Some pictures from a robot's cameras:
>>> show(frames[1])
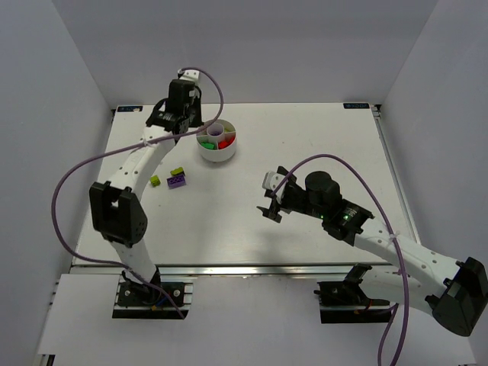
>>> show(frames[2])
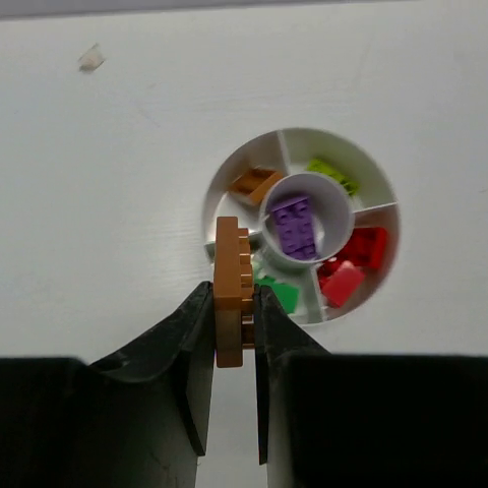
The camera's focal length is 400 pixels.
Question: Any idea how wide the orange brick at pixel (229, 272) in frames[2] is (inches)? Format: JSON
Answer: {"value_in": 0.5}

